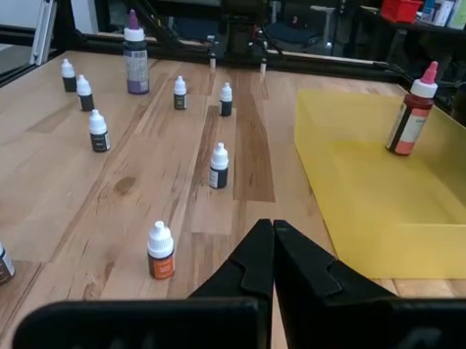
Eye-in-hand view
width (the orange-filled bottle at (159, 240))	0.018m.
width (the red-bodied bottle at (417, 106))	0.032m.
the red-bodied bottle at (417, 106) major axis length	0.125m.
